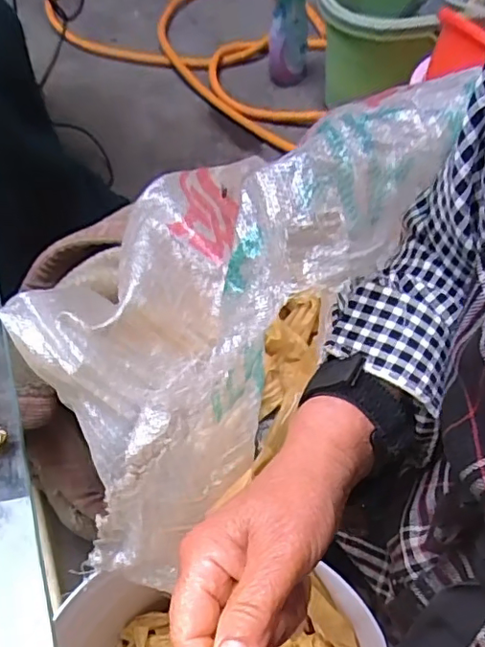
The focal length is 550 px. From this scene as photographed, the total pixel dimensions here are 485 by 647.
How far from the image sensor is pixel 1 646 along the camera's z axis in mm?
321

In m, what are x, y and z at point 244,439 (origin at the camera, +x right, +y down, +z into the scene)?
(0.002, 0.091, 0.399)

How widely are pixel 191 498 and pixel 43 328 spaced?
16.3cm

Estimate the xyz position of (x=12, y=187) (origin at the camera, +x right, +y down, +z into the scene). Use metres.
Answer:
(-0.320, -0.163, 0.864)

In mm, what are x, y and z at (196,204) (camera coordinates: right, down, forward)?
(-32, -71, 430)

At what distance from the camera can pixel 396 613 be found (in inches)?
12.34

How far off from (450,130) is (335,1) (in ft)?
3.738

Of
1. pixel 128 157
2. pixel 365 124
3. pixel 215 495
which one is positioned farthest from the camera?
pixel 128 157

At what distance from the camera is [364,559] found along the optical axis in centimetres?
39.7

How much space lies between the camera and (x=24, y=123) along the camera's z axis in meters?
0.897

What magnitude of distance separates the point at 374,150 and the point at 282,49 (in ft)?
4.288

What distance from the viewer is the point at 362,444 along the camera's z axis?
28.1 cm

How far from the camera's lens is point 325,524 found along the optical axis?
0.237m

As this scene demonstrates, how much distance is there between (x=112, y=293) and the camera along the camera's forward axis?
66.0cm

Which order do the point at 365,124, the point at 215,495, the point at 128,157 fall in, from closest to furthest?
the point at 365,124 < the point at 215,495 < the point at 128,157

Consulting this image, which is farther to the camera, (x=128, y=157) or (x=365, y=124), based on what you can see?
(x=128, y=157)

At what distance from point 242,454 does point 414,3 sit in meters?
1.173

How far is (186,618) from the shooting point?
0.716 feet

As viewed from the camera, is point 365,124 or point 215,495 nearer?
point 365,124

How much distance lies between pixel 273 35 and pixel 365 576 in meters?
1.372

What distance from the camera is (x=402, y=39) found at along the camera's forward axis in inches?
51.33

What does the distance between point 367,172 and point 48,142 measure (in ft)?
2.432
